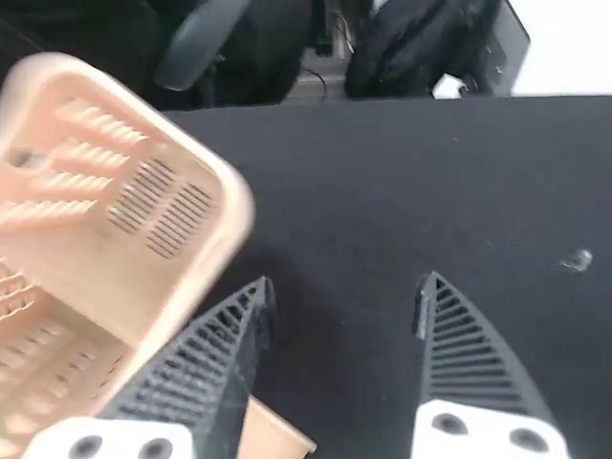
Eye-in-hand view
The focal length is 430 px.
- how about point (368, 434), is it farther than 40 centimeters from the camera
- Nope.
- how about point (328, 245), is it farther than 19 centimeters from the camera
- Yep.
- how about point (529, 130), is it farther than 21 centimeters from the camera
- Yep.
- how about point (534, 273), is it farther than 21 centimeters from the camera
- Yep.
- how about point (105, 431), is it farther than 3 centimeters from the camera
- Yep.
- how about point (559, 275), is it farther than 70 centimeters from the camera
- Nope.
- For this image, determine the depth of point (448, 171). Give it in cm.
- Approximately 34.1 centimeters.
